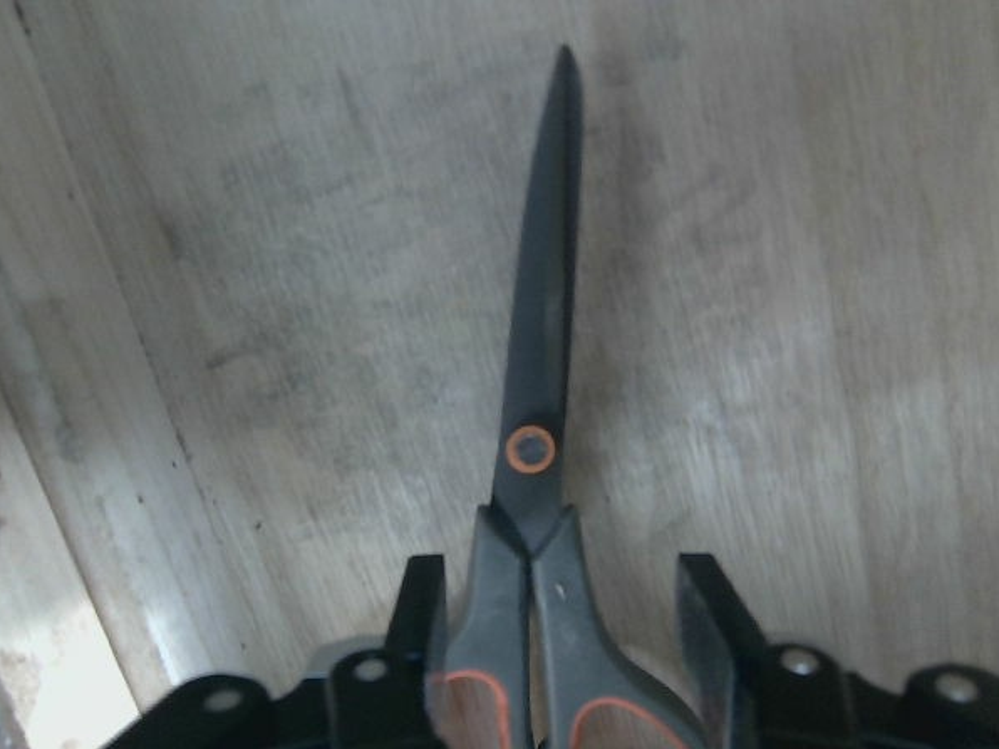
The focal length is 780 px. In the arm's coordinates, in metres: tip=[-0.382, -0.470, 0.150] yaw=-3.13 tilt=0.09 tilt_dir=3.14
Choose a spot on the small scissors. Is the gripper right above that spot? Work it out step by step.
Small scissors: pixel (525, 543)
Spot straight below the gripper: (560, 578)
Error right in the picture ≈ -0.008 m
Error up in the picture ≈ 0.007 m
Picture right, in the arm's axes = (cos(yaw), sin(yaw)) = (cos(-3.13), sin(-3.13)) = (-1.000, -0.012)
Picture up, in the arm's axes = (-sin(yaw), cos(yaw)) = (0.012, -1.000)
Move = error right × picture right + error up × picture up = -0.008 × (-1.000, -0.012) + 0.007 × (0.012, -1.000) = (0.008, -0.007) m
Target = tip + move = (-0.382, -0.470) + (0.008, -0.007) = (-0.374, -0.477) m
Distance to move = √(0.008² + (-0.007)²) = 0.011 m
Lined up (within 0.02 m)? 0.011 < 0.02, so yes
